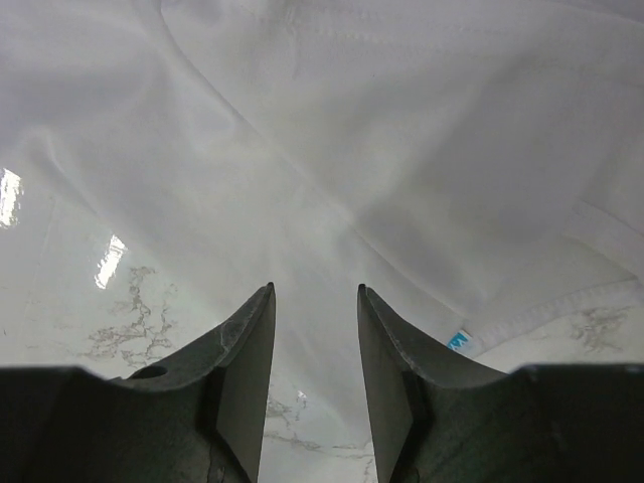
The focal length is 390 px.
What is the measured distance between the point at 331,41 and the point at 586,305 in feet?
0.55

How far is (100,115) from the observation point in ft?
0.60

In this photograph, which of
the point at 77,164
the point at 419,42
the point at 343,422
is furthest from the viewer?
the point at 343,422

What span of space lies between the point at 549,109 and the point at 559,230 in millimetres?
54

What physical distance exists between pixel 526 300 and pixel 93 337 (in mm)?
285

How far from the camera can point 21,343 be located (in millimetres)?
308

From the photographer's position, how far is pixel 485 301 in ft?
0.64

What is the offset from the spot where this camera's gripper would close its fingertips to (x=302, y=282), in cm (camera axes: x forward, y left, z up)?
(6.5, 0.8, -0.1)

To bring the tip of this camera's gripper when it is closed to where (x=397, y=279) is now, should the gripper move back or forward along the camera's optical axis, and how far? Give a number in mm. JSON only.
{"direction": "forward", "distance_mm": 51}

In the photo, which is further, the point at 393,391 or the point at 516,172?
the point at 516,172

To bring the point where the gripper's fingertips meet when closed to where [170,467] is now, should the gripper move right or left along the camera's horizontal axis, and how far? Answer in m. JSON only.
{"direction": "left", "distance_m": 0.019}

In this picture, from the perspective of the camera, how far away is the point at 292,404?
0.28 m

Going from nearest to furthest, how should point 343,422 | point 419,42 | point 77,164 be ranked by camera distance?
1. point 419,42
2. point 77,164
3. point 343,422

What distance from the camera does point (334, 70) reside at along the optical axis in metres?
0.15

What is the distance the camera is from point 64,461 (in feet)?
0.11

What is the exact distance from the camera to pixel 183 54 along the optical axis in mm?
161

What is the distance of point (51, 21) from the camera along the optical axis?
16.5cm

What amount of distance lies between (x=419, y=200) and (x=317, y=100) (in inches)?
2.43

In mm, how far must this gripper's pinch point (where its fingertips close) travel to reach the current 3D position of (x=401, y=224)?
60

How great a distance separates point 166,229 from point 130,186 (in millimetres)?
29

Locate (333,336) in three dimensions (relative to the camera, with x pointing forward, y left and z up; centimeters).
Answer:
(23.1, -0.8, -5.5)

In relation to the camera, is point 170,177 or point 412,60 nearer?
point 412,60

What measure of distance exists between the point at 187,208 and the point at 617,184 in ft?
0.63

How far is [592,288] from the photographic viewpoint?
0.18m

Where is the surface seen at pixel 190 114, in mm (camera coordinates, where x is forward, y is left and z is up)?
(175, 58, 57)

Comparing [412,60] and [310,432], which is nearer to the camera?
[412,60]

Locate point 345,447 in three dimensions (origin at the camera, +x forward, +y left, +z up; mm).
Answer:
(292, -19, -153)
